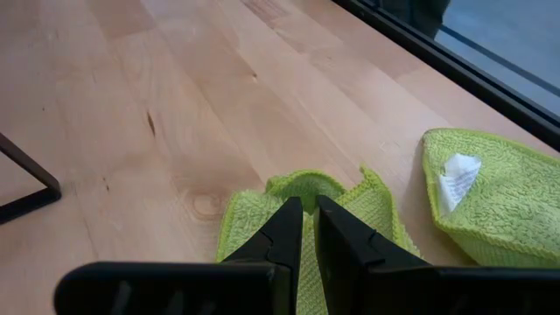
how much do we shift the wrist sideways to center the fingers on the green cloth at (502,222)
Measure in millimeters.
96 mm right.

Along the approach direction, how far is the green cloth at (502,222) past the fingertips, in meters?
0.021 m.

